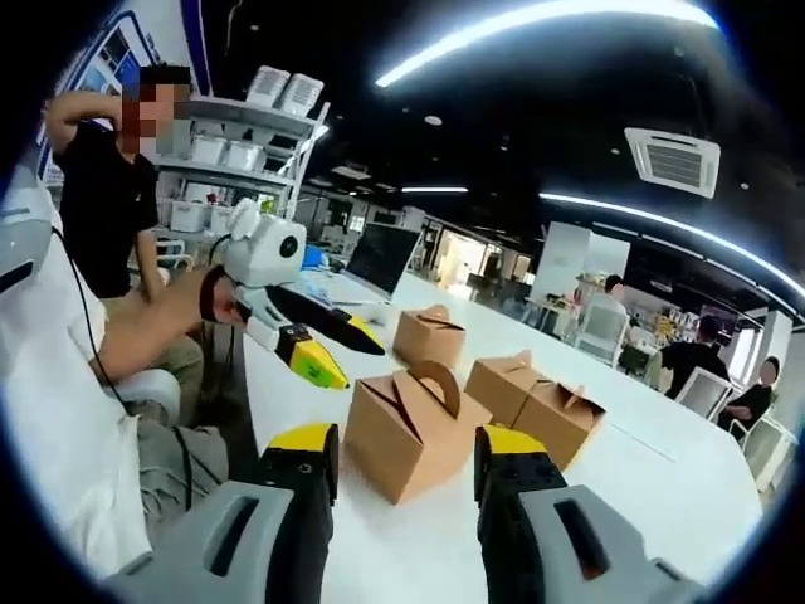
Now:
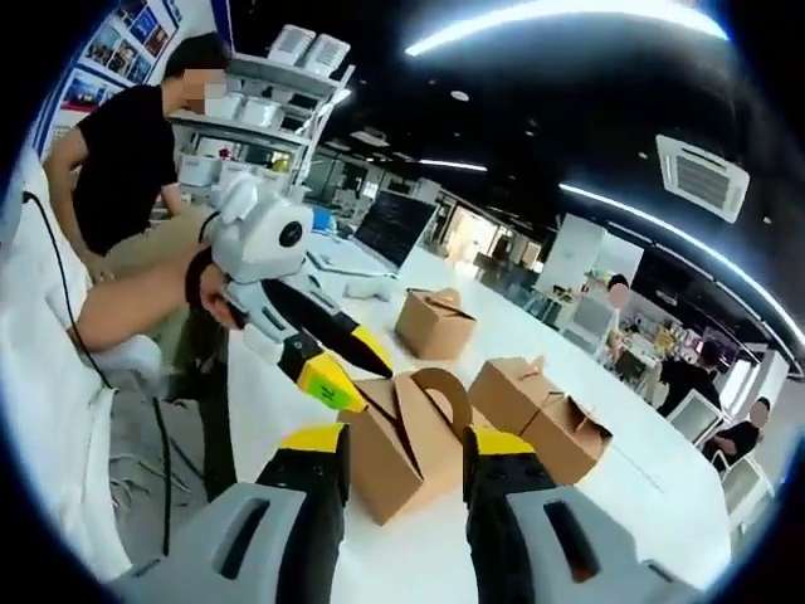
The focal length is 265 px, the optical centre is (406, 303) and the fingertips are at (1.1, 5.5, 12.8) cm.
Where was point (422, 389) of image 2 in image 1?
[416, 379]
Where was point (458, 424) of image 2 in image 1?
[449, 403]
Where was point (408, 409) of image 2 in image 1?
[407, 397]
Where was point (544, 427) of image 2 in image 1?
[535, 410]
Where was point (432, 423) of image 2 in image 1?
[427, 404]
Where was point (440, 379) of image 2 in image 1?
[431, 368]
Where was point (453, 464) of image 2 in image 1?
[448, 434]
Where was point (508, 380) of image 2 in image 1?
[497, 374]
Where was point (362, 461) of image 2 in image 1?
[372, 446]
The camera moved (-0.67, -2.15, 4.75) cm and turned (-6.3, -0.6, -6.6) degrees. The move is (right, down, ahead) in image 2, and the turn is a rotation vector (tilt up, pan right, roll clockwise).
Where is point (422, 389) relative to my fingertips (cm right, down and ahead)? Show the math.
In image 1: (416, 379)
Lens distortion: small
Corrected for the turn = (416, 379) rotated by (6.3, 0.6, 6.6) degrees = (412, 349)
Parallax in y = 349 − 389 = -40 px
Pixels from centre = 349 − 303 = 46 px
Depth = (focal length × move down − pixels from centre × move ahead) ÷ parallax = (265 × (-2.15) − 46 × 4.75) ÷ (-40) = (-569.75 − 218.5) ÷ (-40) = -788.25 ÷ (-40) = 19.7 cm
Right of the camera ≈ 1.2 cm
Down from the camera ≈ 6.6 cm
Offset = (right, down, depth) − fingertips = (1.2, 6.6, 19.7) − (1.1, 5.5, 12.8) = (0.1, 1.1, 6.9) cm
Between the fingers? no
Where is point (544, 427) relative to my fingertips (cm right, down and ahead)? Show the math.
In image 1: (535, 410)
Lens distortion: too large to triangulate
Depth by eye ≈ 24.0 cm
Right of the camera ≈ 15.1 cm
Down from the camera ≈ 13.6 cm
Offset = (right, down, depth) − fingertips = (15.1, 13.6, 24.0) − (1.1, 5.5, 12.8) = (14.0, 8.1, 11.2) cm
Between the fingers? no
